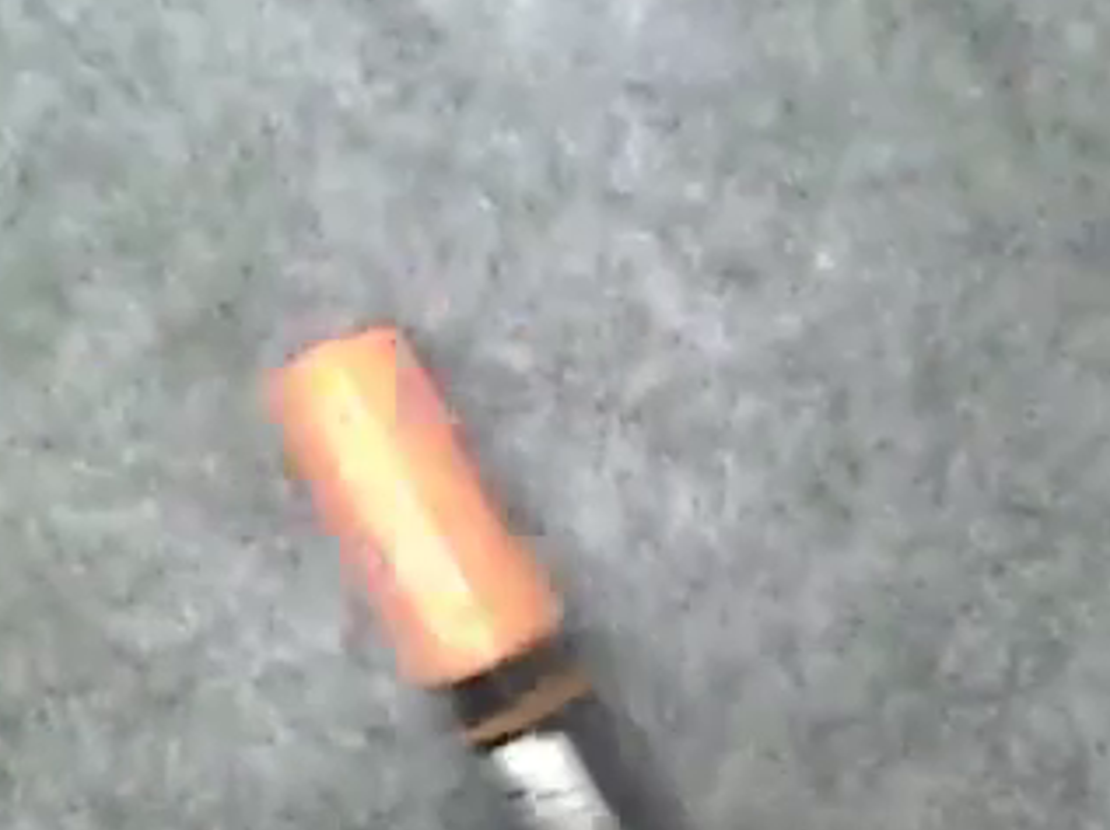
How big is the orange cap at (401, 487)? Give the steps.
Physical size: about 2.4 cm
Edges: (327, 345), (495, 664)
Apparent size = sqrt((495 - 327)^2 + (664 - 345)^2) = 361 px
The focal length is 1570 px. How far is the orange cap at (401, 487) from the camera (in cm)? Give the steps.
Depth = focal length * physical size / apparent size = 1570 * 2.4 / 361 = 10.4 cm
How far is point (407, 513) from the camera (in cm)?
10.4
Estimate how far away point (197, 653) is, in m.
0.102
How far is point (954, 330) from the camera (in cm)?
11.2
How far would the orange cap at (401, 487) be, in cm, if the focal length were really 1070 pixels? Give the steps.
Depth = focal length * physical size / apparent size = 1070 * 2.4 / 361 = 7.1 cm
